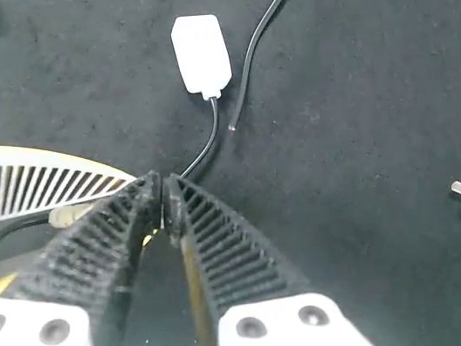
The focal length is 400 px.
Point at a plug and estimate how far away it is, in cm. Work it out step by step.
Position in the image: (196, 36)
Opposite edges: (191, 16), (212, 96)
Size in the image = sqrt((212 - 191)^2 + (96 - 16)^2) = 83 px
Physical size ≈ 5.4 cm
Depth = focal length * physical size / size in the image = 400 * 5.4 / 83 = 26.0 cm
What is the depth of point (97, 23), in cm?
28.1
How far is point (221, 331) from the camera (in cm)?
7.4
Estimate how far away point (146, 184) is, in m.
0.13
